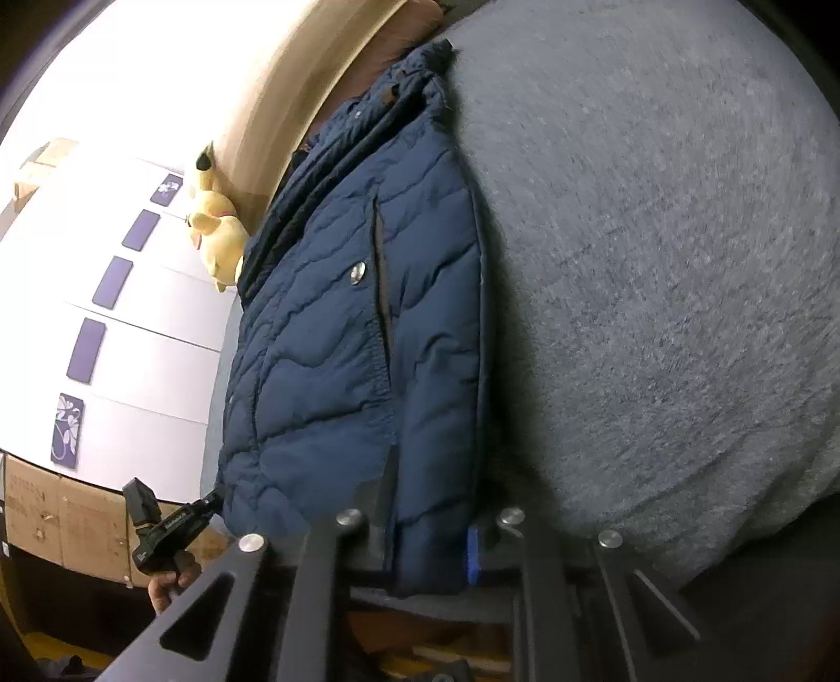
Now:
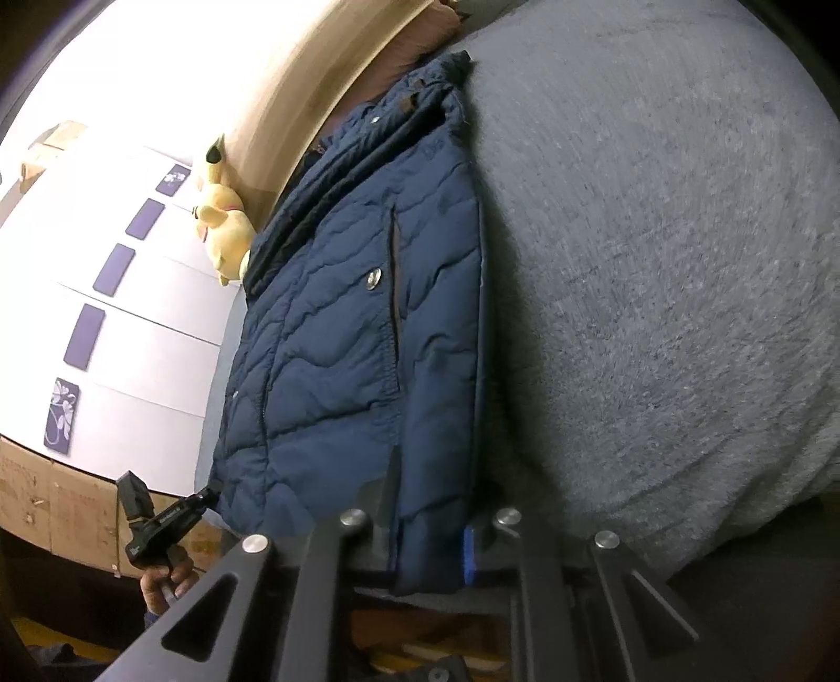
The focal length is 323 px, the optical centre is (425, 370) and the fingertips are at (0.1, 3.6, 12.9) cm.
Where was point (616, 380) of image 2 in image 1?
[617, 371]
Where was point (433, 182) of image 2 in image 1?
[418, 171]
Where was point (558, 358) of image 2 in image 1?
[552, 349]
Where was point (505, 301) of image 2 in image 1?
[500, 294]
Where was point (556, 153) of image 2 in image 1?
[541, 130]
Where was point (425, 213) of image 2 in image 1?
[413, 204]
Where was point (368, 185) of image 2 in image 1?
[351, 178]
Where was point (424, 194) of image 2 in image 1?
[408, 183]
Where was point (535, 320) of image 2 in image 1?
[525, 309]
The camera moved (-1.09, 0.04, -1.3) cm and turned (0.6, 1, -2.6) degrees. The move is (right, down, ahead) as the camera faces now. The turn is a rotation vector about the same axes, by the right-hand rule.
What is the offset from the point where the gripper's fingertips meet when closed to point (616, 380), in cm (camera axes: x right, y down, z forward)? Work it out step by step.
Match in image 1: (617, 371)
Lens distortion: too large to triangulate
Estimated depth ≈ 11.1 cm
Right of the camera ≈ 7.5 cm
Down from the camera ≈ 0.4 cm
Offset = (right, down, depth) - fingertips = (7.5, 0.4, 11.1) - (0.1, 3.6, 12.9) = (7.4, -3.2, -1.8) cm
Between the fingers? no
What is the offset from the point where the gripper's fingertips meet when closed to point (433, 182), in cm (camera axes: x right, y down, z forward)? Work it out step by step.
Match in image 1: (418, 171)
Lens distortion: too large to triangulate
Estimated depth ≈ 18.9 cm
Right of the camera ≈ 0.6 cm
Down from the camera ≈ -12.5 cm
Offset = (right, down, depth) - fingertips = (0.6, -12.5, 18.9) - (0.1, 3.6, 12.9) = (0.5, -16.1, 6.0) cm
Between the fingers? no
